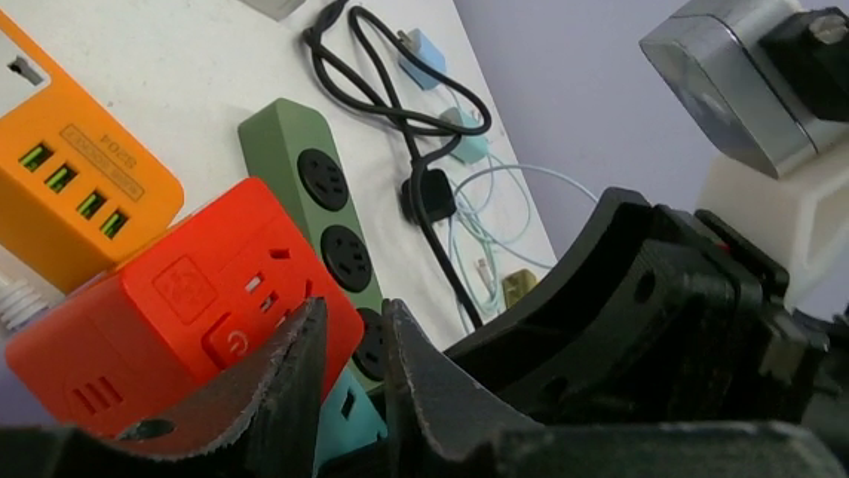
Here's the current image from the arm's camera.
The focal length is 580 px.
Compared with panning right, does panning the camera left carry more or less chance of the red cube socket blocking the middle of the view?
More
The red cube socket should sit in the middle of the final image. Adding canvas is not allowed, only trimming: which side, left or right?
Right
